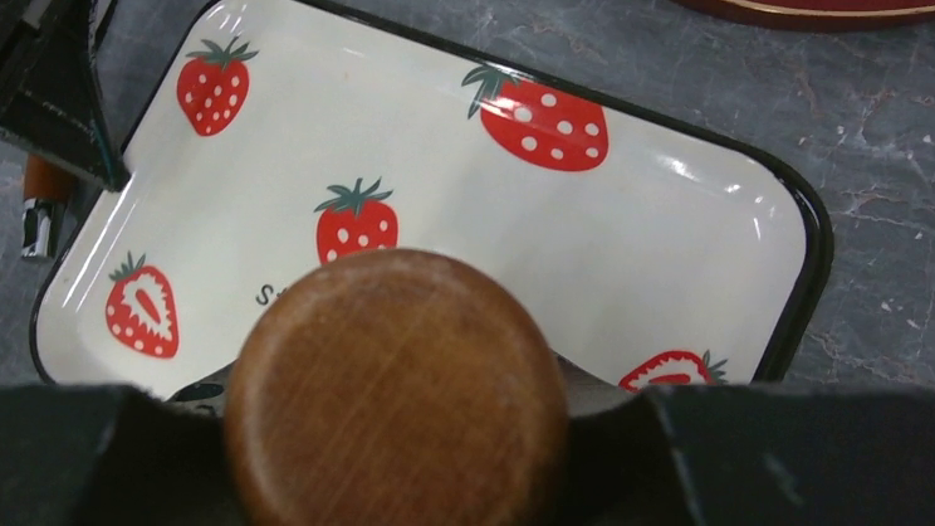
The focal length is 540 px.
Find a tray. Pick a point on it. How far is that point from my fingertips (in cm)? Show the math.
Where the fingertips would meet: at (405, 289), depth ≈ 14.9 cm
Tray: at (339, 136), depth ≈ 30.5 cm
Forward = object depth − fingertip depth = 30.5 − 14.9 = 15.6 cm
Right of the fingertips ≈ -3.8 cm
Down from the fingertips ≈ -6.8 cm
Straight-line distance = √(forward² + right² + down²) = √(15.6² + (-3.8)² + (-6.8)²) = 17.4 cm
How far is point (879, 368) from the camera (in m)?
0.22
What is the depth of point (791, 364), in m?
0.23
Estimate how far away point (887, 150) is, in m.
0.23
